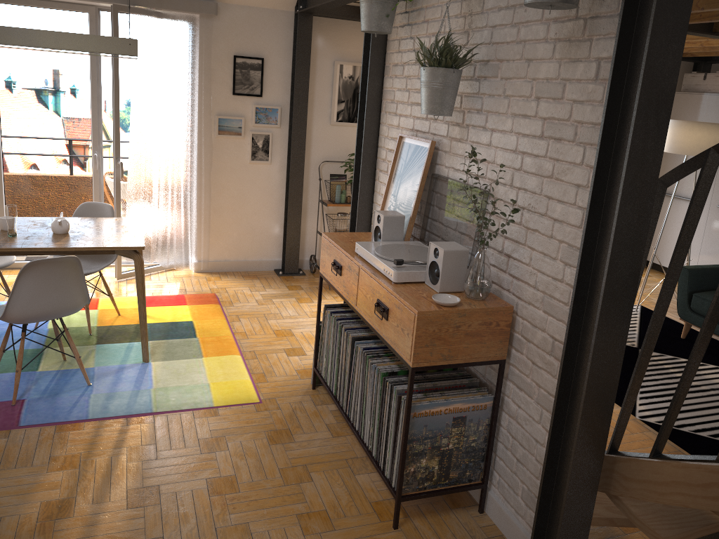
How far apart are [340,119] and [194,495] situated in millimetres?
3901

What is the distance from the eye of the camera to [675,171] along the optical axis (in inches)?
79.7

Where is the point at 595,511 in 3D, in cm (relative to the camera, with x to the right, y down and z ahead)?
(94, 107, 248)

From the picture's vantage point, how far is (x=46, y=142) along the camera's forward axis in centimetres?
529

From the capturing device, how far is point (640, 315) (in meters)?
5.55

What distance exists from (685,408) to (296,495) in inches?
101

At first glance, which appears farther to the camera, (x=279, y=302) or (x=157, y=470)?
(x=279, y=302)

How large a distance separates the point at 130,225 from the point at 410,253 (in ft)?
7.11

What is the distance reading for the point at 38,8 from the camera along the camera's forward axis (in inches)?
198

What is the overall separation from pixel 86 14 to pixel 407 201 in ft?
11.7

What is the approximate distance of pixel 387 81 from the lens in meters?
3.75

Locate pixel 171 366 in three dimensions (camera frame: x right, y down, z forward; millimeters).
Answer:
(-1154, 755, 3821)

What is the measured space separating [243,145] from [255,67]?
69 cm

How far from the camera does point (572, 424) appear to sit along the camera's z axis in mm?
2153

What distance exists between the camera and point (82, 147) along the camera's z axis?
17.7 ft

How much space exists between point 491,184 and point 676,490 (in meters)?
1.34

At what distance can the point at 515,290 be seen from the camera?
2.53 meters

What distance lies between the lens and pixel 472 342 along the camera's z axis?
247 centimetres

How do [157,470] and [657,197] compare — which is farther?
[157,470]

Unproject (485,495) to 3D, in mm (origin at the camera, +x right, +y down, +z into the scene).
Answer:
(547, 1095, 2701)

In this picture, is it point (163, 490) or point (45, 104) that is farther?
point (45, 104)

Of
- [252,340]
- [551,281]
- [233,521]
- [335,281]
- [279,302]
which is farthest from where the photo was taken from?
[279,302]

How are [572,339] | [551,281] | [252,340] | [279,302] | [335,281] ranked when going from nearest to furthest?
[572,339]
[551,281]
[335,281]
[252,340]
[279,302]
